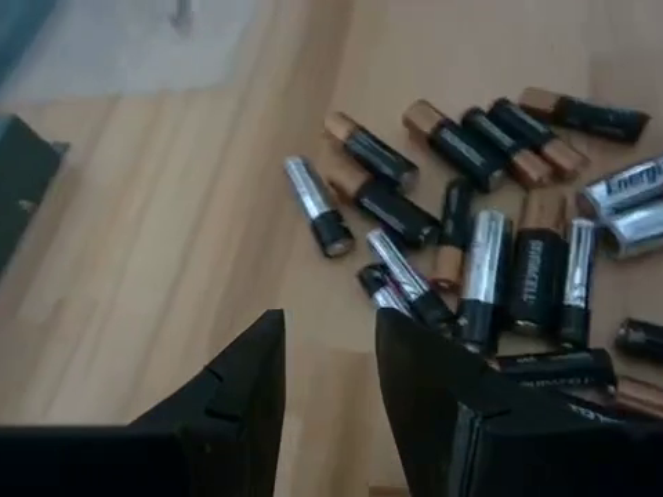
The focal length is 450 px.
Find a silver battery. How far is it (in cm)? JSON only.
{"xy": [654, 178], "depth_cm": 14.1}
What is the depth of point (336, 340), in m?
0.161
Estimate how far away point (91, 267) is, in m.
0.220
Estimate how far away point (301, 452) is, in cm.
14.7
